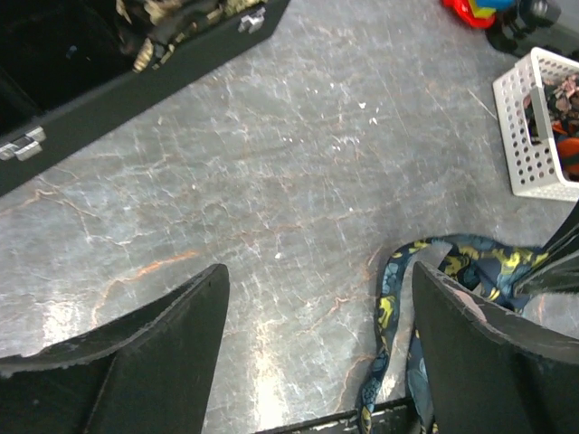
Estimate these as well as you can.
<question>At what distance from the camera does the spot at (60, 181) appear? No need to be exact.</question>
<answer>35 centimeters</answer>
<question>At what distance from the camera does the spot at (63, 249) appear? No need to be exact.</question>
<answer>34 centimeters</answer>
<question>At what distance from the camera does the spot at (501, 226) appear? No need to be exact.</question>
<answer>54 centimeters</answer>
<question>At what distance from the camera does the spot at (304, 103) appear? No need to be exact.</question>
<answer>46 centimeters</answer>
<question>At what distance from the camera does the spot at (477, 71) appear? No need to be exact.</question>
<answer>60 centimeters</answer>
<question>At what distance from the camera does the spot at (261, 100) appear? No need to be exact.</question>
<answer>44 centimeters</answer>
